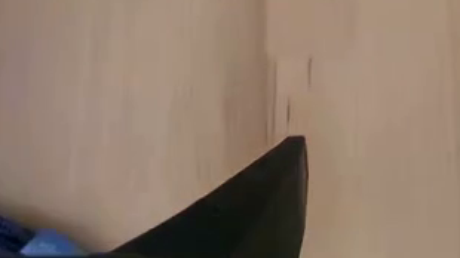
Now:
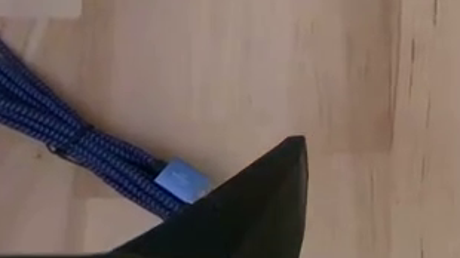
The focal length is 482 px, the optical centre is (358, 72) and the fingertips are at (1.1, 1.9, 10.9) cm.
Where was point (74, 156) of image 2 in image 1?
out of view
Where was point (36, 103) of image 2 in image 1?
out of view
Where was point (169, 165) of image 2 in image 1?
[37, 237]
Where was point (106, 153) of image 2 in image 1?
out of view
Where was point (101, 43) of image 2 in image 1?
out of view
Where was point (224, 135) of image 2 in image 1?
[100, 204]
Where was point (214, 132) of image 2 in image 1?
[89, 202]
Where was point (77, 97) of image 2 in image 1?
out of view
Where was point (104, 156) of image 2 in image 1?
out of view
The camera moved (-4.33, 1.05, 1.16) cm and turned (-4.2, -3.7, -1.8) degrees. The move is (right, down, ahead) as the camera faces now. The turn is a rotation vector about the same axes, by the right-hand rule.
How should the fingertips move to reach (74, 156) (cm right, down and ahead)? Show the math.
Match in image 1: out of view, so can't triangulate
Depth ≈ 19.6 cm
Right of the camera = (x - centre x) · depth / focal length = (74 - 358) · 19.6 / 482 = -11.5 cm
Down from the camera = (y - centre y) · depth / focal length = (156 - 72) · 19.6 / 482 = 3.4 cm
Offset = (right, down, depth) - fingertips = (-11.5, 3.4, 19.6) - (1.1, 1.9, 10.9) = (-12.6, 1.5, 8.7) cm
Between the fingers? no
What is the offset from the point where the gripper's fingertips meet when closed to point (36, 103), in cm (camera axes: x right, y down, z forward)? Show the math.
Match in image 1: out of view, so can't triangulate
Depth ≈ 19.8 cm
Right of the camera ≈ -13.4 cm
Down from the camera ≈ 1.3 cm
Offset = (right, down, depth) - fingertips = (-13.4, 1.3, 19.8) - (1.1, 1.9, 10.9) = (-14.5, -0.6, 8.9) cm
Between the fingers? no
